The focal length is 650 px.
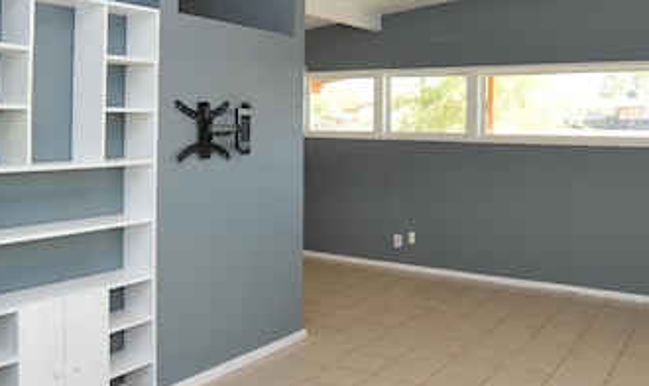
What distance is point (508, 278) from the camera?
616 cm

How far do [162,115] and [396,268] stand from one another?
3.88 metres

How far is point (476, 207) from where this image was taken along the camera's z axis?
6278 millimetres

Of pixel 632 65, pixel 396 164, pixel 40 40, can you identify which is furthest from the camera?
pixel 396 164

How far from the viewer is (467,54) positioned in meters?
6.28

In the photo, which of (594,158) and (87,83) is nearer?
(87,83)

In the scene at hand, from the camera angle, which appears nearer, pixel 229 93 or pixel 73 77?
pixel 73 77

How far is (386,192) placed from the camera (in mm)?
6858

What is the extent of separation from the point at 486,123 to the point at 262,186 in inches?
114

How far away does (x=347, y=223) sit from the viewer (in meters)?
7.18

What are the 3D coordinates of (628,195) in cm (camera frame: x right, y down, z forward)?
(259, 2, 553)

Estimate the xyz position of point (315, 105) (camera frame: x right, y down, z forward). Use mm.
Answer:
(-97, -1007, 7452)

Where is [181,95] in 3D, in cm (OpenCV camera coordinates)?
(-78, -54, 357)

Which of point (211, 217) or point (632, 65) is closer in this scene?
point (211, 217)

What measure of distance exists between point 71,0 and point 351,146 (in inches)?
173

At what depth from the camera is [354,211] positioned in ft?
23.3

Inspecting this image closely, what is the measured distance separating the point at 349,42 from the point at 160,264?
4.23 meters

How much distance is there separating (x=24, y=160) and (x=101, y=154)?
1.25 feet

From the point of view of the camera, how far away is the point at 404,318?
5.12 m

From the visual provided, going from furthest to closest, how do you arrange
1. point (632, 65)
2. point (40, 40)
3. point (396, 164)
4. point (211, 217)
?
point (396, 164), point (632, 65), point (211, 217), point (40, 40)

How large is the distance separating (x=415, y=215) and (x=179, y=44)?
12.2 ft

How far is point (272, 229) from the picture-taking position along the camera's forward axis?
168 inches

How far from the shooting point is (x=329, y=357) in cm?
423
